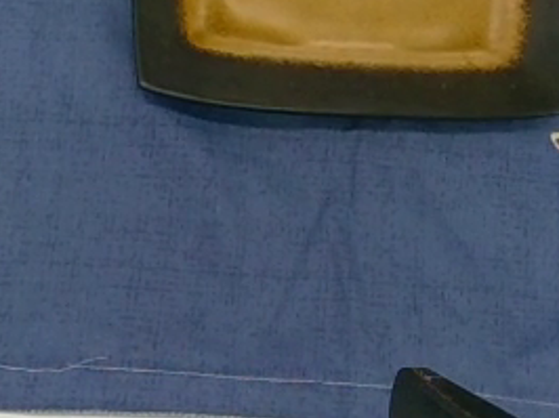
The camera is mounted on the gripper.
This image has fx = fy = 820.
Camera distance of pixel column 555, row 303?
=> ~371 mm.
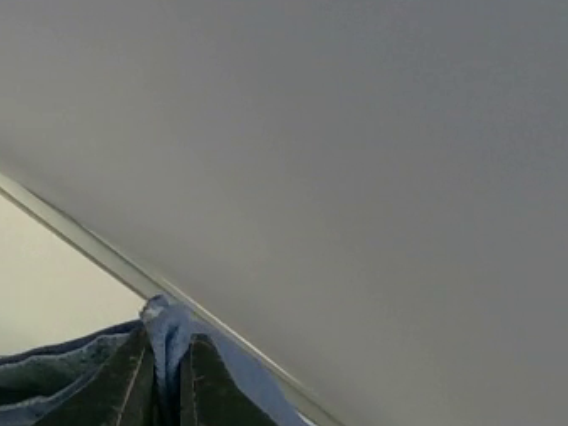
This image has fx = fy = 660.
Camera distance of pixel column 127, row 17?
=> ~590 mm.
